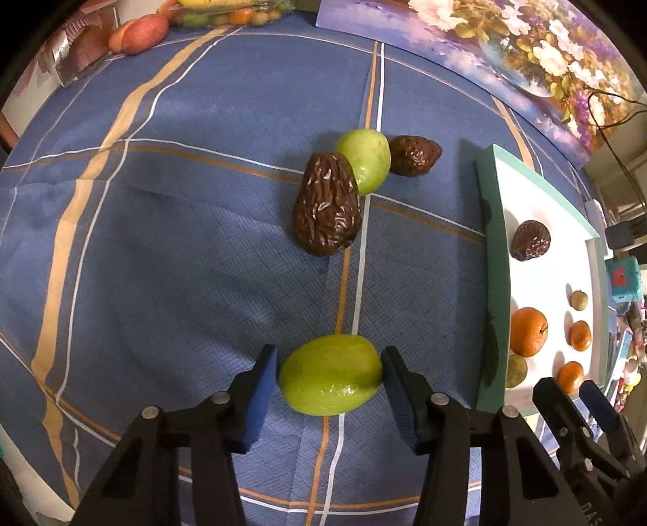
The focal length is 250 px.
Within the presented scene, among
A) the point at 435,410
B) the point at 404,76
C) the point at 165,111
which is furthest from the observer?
the point at 404,76

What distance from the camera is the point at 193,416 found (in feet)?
0.219

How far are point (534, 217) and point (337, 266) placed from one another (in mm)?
237

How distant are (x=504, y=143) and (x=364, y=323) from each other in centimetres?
28.0

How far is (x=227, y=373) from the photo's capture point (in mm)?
123

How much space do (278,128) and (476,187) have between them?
0.175 metres

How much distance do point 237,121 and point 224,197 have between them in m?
0.070

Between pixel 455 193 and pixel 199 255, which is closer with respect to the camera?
pixel 199 255

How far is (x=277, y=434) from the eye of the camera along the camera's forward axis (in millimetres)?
120

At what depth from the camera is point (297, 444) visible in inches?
4.76

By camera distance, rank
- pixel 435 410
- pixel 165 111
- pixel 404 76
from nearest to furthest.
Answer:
pixel 435 410 → pixel 165 111 → pixel 404 76

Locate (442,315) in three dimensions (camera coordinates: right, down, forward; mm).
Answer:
(77, 21, 154)

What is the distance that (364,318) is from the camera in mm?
144

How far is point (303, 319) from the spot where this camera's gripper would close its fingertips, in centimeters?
2.1

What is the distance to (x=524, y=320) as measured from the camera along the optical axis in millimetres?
140

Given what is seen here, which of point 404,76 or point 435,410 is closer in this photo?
point 435,410

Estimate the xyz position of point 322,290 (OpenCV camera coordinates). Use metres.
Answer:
(-0.003, 0.004, 0.142)

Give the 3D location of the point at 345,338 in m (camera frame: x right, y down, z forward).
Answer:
(0.008, 0.025, 0.113)

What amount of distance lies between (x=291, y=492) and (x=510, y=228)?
27.3cm

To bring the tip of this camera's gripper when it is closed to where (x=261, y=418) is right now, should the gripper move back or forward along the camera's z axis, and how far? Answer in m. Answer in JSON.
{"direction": "back", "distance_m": 0.050}

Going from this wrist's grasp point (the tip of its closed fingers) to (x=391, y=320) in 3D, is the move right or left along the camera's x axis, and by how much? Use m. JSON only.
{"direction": "right", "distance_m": 0.039}

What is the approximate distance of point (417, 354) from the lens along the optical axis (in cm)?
14.5

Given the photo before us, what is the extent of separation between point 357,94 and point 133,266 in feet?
0.748

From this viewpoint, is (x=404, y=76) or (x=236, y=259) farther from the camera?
(x=404, y=76)

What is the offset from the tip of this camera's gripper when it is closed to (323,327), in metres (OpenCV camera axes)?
(-0.002, -0.011, 0.008)

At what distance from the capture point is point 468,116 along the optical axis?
20.4 centimetres

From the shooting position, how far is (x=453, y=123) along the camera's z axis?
0.195 meters
